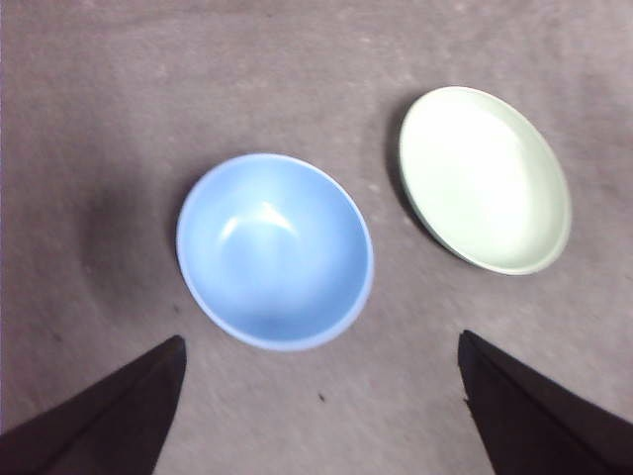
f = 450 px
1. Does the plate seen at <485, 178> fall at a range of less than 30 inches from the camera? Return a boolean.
true
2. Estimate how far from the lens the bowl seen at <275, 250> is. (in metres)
0.351 metres.
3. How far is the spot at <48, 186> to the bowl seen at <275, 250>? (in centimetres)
They're about 16.4 centimetres apart.
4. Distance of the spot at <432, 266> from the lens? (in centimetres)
About 41.4 centimetres from the camera.
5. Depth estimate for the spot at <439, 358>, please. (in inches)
Its depth is about 15.1 inches.
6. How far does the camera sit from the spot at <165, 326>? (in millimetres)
314 millimetres, roughly.
